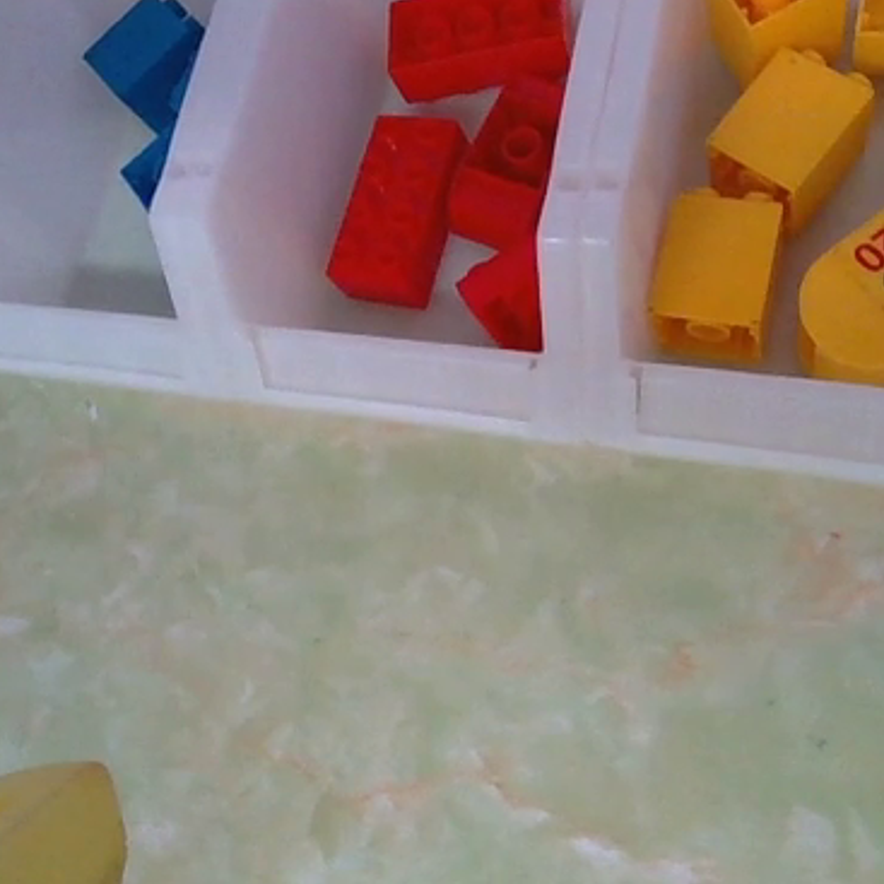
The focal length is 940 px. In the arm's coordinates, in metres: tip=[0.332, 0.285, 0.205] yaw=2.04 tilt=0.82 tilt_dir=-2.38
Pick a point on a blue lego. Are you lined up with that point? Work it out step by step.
Blue lego: at (148, 46)
Spot straight below the gripper: (716, 768)
Gap right in the image ≈ -0.185 m
Gap up in the image ≈ 0.266 m
Image right, in the arm's axes = (cos(yaw), sin(yaw)) = (cos(2.04), sin(2.04)) = (-0.452, 0.892)
Image up, in the arm's axes = (-sin(yaw), cos(yaw)) = (-0.892, -0.452)
Move = gap right × image right + gap up × image up = -0.185 × (-0.452, 0.892) + 0.266 × (-0.892, -0.452) = (-0.154, -0.285) m
New position = tip + move = (0.332, 0.285) + (-0.154, -0.285) = (0.178, 0.000) m
Length of the move = √((-0.154)² + (-0.285)²) = 0.324 m
Lined up (within 0.02 m)? 0.324 ≥ 0.02, so no
